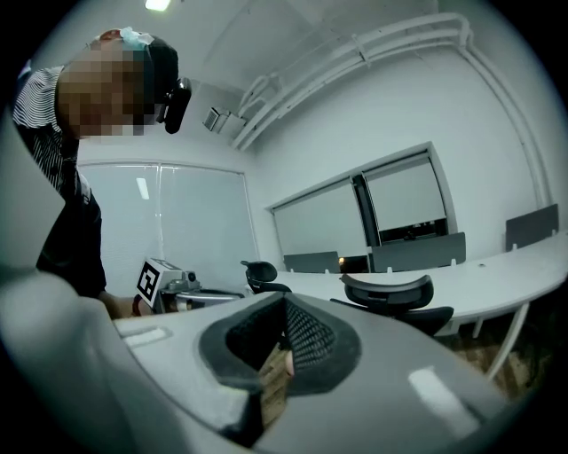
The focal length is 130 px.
Quick check: how far is pixel column 311, row 273 from pixel column 319, row 160? I need it in metres. Digits only.
1.36

Quick check: how far is the chair at column 395, row 301 from pixel column 371, row 141? I need it in metres. Digits only.
1.38

Quick check: how far is pixel column 371, row 254 from pixel column 226, row 123? I need it in metres. Digits only.
2.60

Quick check: how far is pixel column 380, row 166 from pixel column 201, row 194? I need it in metres. Digits only.
2.06

